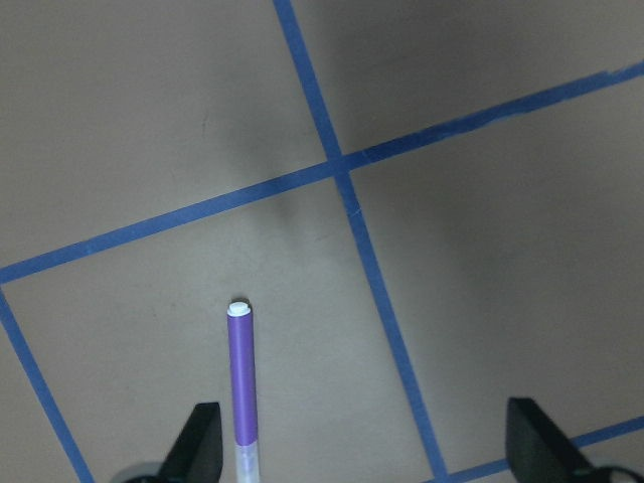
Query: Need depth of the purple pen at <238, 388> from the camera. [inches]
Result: Roughly 12.1 in from the viewpoint.
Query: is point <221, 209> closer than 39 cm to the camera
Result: yes
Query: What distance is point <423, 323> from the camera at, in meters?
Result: Estimated at 0.313 m.
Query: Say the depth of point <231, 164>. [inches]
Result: Around 11.5 in.
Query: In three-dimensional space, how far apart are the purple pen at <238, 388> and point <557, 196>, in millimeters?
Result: About 241 mm apart.
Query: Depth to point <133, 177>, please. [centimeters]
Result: It's 29.3 cm away.
